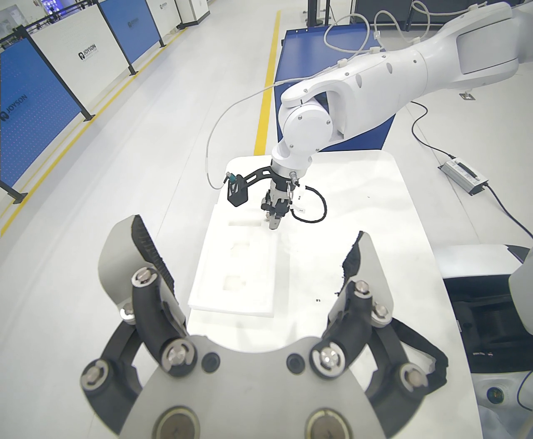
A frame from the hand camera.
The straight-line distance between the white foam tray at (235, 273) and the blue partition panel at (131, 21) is 503.3 centimeters.
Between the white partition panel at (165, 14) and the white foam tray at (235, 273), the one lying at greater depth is the white partition panel.
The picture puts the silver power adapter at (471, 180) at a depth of 118.3 centimeters.
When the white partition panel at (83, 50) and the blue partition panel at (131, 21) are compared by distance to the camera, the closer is the white partition panel.
